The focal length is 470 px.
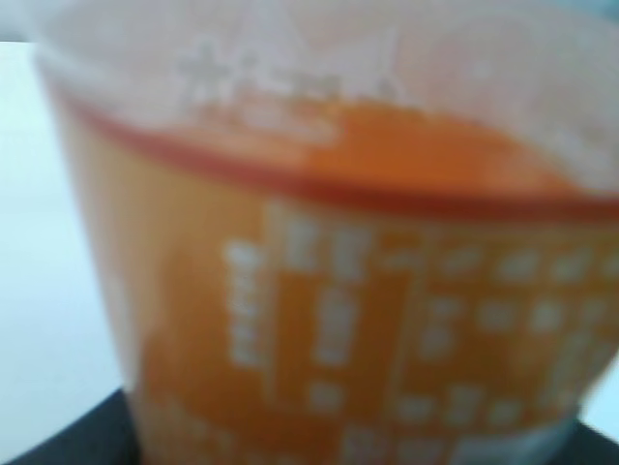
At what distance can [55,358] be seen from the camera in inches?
7.84

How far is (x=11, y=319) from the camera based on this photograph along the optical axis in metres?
0.208

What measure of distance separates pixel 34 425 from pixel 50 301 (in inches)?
2.29

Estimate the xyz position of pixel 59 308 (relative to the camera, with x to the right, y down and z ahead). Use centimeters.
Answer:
(-11.5, 4.1, 21.8)

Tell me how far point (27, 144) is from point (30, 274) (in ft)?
0.372

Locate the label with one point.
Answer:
(387, 339)

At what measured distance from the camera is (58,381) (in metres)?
0.193

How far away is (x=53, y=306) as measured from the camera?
218 millimetres

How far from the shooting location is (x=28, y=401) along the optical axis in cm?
18.5

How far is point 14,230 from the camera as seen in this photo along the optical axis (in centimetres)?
24.7

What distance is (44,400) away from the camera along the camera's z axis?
0.186 meters

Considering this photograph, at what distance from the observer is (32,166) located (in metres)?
0.288

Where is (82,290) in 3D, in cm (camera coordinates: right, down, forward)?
(-11.1, 3.4, 23.1)
